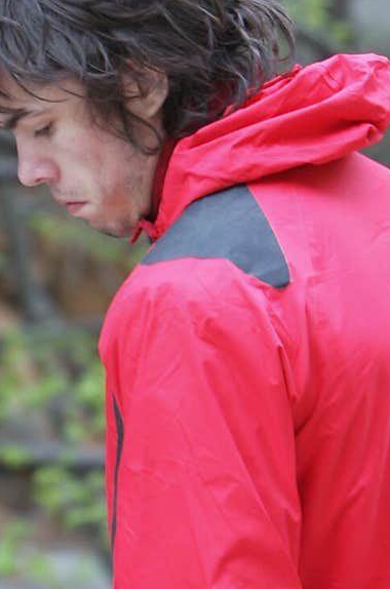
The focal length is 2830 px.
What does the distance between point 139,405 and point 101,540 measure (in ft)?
19.0

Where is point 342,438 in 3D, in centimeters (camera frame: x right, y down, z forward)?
(13, 12, 245)

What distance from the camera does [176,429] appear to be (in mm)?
2388

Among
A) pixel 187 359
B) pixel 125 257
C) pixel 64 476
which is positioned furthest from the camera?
pixel 125 257

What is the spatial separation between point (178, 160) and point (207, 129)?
41 mm

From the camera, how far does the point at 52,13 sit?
8.64 feet

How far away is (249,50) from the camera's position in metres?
2.86

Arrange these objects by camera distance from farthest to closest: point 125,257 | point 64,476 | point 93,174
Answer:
1. point 125,257
2. point 64,476
3. point 93,174

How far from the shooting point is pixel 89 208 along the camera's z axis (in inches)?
113

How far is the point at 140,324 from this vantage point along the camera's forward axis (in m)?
2.46

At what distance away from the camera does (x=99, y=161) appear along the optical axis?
2.80 m

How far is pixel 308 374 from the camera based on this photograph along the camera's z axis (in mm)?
2406

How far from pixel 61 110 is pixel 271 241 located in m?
0.35

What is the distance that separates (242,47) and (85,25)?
0.95 feet

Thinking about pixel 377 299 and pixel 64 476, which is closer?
pixel 377 299

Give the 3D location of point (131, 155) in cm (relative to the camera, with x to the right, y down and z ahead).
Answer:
(-6, -14, 282)

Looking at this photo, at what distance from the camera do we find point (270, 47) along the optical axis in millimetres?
2963

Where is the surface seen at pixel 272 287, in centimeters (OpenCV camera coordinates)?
(7, -1, 242)

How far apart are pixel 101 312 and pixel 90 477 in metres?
14.4

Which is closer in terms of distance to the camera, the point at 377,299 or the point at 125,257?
the point at 377,299

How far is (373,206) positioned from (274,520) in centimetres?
43

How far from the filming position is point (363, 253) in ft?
8.43
